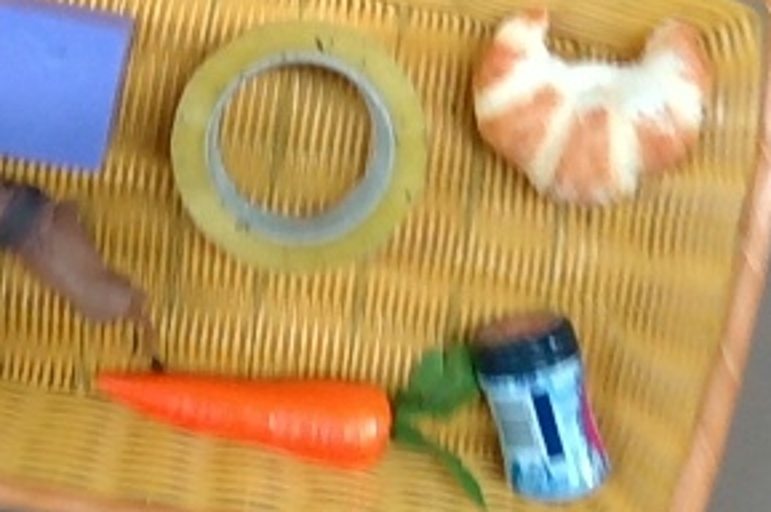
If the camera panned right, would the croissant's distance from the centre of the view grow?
no
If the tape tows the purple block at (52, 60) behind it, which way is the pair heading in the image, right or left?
right
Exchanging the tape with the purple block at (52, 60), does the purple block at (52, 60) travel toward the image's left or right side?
right
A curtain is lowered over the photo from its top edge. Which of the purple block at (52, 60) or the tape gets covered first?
the purple block
